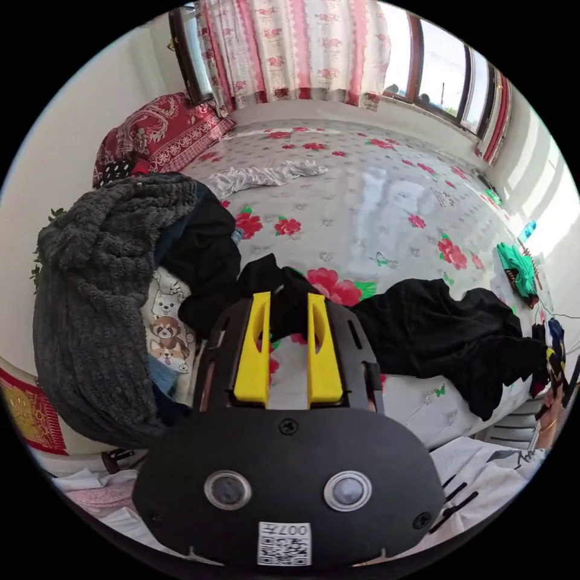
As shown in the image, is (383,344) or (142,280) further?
(383,344)

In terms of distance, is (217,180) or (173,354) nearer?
(173,354)

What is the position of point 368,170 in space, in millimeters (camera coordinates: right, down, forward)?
(393, -634, 680)

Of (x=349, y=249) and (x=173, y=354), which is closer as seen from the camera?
(x=173, y=354)

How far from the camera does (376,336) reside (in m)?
0.345

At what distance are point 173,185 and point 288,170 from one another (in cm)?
56.0

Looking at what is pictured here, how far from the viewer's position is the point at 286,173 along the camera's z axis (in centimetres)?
65.6

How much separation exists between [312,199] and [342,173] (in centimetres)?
28.0

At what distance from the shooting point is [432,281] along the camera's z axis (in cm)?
39.1

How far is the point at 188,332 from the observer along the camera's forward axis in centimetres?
34.4

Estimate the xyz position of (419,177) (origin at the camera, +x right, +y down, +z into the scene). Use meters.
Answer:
(0.740, -0.675, 0.672)

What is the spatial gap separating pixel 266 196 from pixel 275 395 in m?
0.680

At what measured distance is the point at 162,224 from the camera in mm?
267

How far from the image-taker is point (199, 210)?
38.7cm

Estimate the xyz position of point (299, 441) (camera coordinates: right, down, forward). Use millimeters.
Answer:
(2, 47, 42)

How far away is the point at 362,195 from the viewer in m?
0.585

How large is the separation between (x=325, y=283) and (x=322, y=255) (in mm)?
90

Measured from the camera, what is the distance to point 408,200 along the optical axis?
57.3cm

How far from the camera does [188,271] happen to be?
34.3 cm

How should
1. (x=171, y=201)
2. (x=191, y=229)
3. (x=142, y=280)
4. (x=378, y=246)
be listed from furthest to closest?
(x=378, y=246)
(x=191, y=229)
(x=171, y=201)
(x=142, y=280)

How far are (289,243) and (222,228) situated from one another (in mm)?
202

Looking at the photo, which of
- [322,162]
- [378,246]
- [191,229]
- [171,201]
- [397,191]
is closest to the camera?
[171,201]

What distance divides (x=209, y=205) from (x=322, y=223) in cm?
35.8
